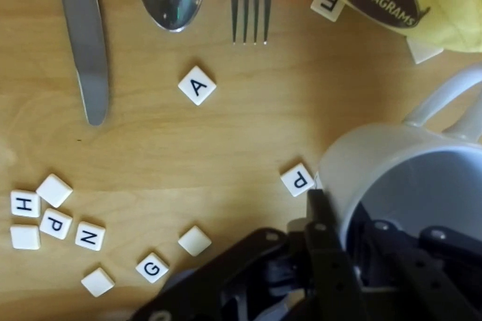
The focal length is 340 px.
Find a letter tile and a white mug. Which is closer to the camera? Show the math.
Letter tile: at (296, 180), depth ≈ 24.6 cm
White mug: at (442, 192), depth ≈ 19.1 cm
Depths: 19.1 < 24.6
Closer: white mug
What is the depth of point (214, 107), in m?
0.235
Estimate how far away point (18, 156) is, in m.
0.246
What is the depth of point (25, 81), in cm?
23.1
